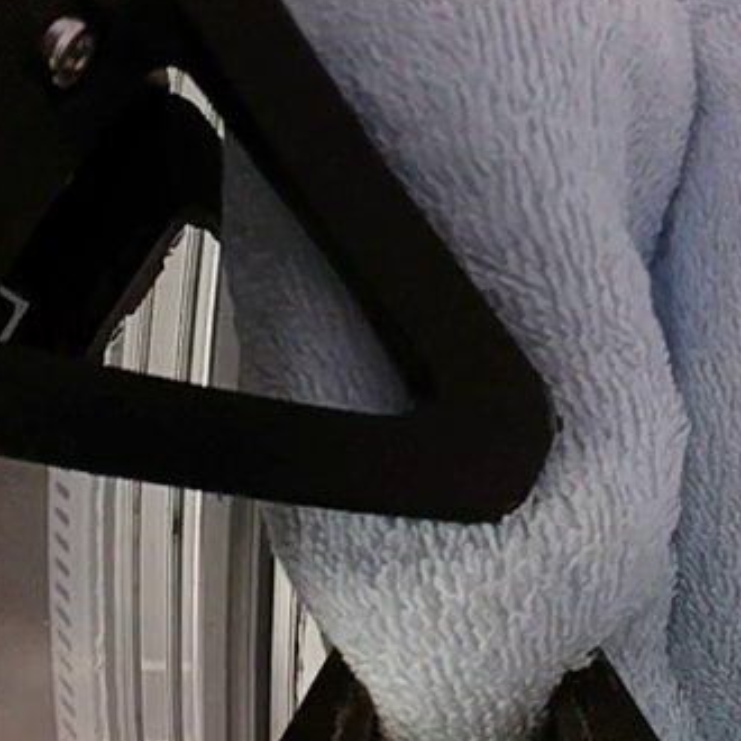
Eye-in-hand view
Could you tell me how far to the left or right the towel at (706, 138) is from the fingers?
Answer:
right by 34 millimeters
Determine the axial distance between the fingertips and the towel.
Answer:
38 millimeters
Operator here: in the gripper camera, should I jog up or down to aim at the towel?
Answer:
up
